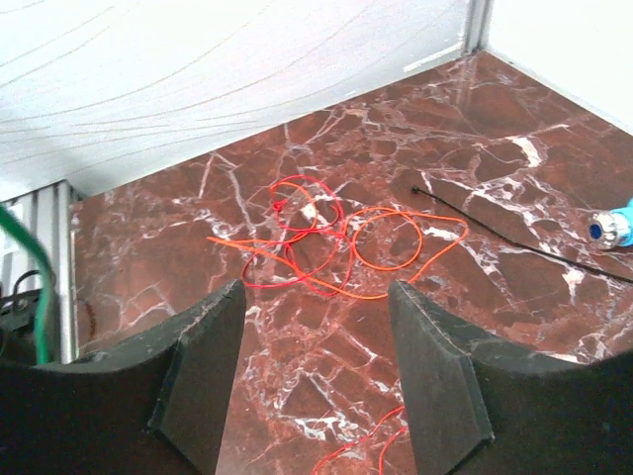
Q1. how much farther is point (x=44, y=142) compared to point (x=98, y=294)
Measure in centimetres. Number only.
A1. 9.0

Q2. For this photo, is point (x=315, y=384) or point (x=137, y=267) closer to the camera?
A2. point (x=315, y=384)

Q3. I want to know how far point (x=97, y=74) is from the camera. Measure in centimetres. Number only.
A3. 49.4

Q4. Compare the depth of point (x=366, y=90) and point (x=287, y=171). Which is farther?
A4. point (x=366, y=90)

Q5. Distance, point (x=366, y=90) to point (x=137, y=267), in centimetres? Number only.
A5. 47.8

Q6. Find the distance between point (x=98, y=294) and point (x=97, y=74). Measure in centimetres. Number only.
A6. 28.3

